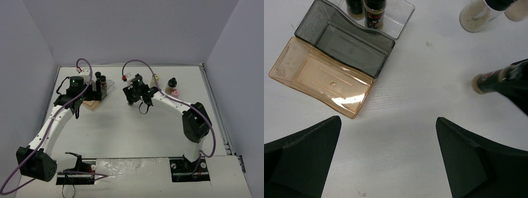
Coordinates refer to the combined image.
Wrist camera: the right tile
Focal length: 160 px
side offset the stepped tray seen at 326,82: Left 0.14 m.
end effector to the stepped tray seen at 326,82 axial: 0.16 m.
